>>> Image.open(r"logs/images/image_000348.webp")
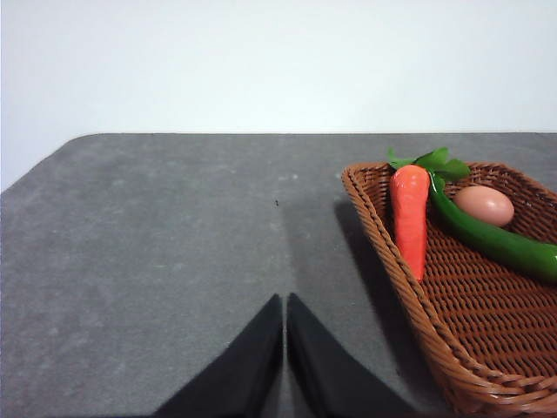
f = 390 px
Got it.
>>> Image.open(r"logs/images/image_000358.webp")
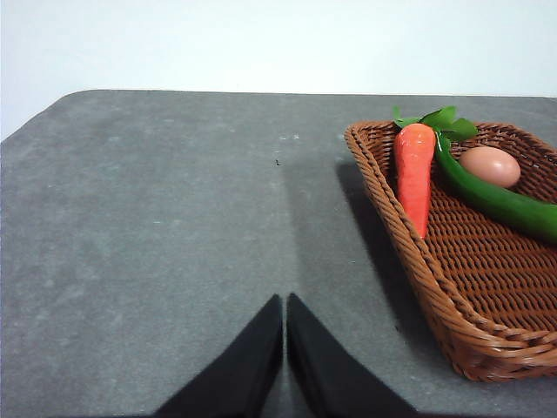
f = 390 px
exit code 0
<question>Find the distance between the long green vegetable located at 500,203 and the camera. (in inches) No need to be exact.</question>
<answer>14</answer>
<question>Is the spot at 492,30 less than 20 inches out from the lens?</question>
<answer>No</answer>
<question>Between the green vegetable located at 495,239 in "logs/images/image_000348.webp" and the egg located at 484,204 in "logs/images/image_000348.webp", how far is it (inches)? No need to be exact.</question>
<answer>2</answer>
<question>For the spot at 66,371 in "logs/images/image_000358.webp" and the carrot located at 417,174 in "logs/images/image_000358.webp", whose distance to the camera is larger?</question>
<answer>carrot located at 417,174 in "logs/images/image_000358.webp"</answer>
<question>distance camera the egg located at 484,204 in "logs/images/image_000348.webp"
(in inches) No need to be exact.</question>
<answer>16</answer>
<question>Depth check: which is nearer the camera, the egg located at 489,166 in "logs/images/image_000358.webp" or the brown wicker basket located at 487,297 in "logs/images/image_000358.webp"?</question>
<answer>brown wicker basket</answer>
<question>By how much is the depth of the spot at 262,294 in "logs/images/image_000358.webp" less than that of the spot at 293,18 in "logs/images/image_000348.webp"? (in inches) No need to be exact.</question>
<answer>14</answer>
